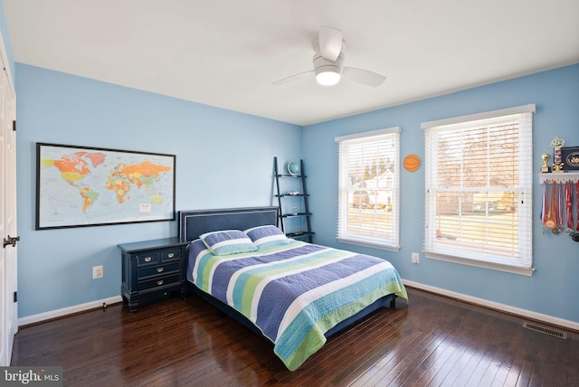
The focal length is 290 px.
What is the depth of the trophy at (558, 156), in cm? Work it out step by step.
Opposite edges: (557, 136), (557, 172)
Physical size ≈ 34.6 cm
Size in pixels = 172 - 136 = 36 px
Depth = focal length × physical size / size in pixels = 290 × 34.6 / 36 = 278.7 cm
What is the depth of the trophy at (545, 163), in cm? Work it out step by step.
Opposite edges: (545, 153), (545, 172)
Physical size ≈ 19.1 cm
Size in pixels = 172 - 153 = 19 px
Depth = focal length × physical size / size in pixels = 290 × 19.1 / 19 = 291.5 cm
